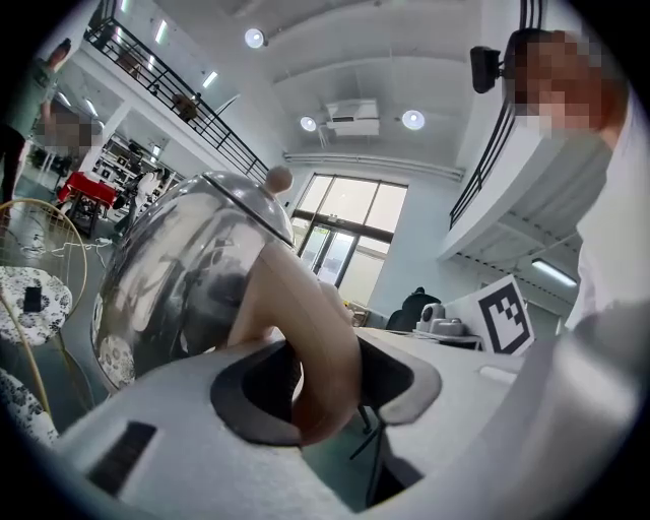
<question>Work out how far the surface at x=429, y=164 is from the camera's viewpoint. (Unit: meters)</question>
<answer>3.36</answer>
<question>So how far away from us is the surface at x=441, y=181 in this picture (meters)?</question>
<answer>3.51</answer>
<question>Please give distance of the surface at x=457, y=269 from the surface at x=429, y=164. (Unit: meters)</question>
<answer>2.90</answer>
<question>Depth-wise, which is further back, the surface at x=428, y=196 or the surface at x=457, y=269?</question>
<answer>surface at x=428, y=196</answer>
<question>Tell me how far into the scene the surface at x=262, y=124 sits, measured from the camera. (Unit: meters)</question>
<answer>4.06</answer>
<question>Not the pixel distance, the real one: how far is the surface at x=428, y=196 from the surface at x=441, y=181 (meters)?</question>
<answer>0.70</answer>
